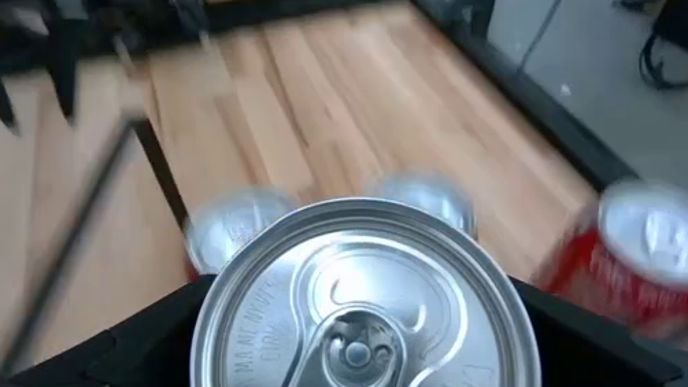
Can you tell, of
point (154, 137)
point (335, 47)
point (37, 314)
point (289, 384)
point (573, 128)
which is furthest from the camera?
point (335, 47)

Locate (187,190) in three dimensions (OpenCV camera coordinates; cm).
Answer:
(-15.5, -0.3, 43.1)

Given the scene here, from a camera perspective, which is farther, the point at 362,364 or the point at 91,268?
the point at 91,268

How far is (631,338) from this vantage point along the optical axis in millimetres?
72

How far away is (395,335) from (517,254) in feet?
1.169

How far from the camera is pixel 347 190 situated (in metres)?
0.438

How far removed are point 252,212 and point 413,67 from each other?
42.9cm

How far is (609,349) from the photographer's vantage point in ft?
0.224

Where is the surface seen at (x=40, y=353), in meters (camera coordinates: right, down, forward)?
(-0.232, 0.122, 0.317)

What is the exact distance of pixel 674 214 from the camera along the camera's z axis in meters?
0.212

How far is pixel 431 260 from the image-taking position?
7.7 centimetres

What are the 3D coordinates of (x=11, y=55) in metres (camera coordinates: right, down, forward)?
(-0.426, -0.177, 0.547)

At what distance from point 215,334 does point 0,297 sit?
38.9 cm

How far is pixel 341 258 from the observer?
0.077 meters

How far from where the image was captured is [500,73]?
1.821 feet

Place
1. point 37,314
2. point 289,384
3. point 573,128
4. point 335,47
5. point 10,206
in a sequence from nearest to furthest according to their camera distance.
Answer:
point 289,384 < point 37,314 < point 10,206 < point 573,128 < point 335,47

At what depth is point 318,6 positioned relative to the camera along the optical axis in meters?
0.653

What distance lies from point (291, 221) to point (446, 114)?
46.9cm

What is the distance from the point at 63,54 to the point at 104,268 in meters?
0.176

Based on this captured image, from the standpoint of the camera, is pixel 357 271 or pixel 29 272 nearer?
pixel 357 271

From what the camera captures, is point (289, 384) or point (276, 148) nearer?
point (289, 384)

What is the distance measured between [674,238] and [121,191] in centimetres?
43.0

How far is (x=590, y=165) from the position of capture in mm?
456
